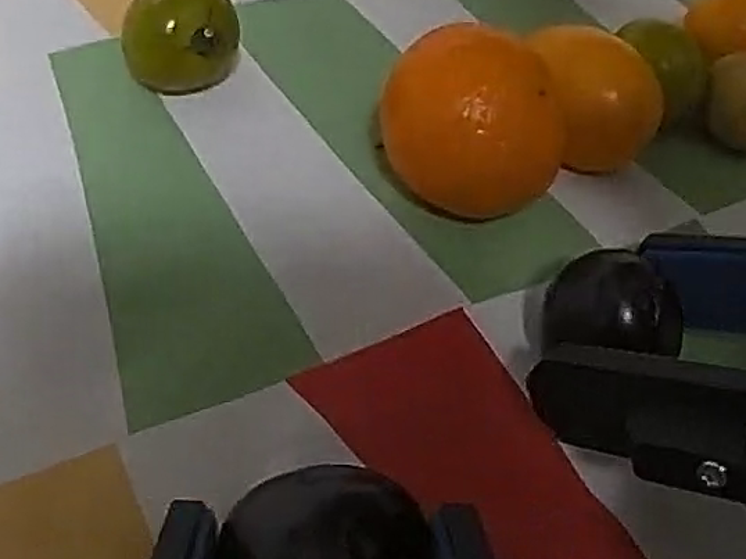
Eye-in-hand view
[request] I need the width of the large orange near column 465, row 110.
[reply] Approx. 1.4 in.
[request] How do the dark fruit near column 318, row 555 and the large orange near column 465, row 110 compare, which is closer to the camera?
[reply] The dark fruit.
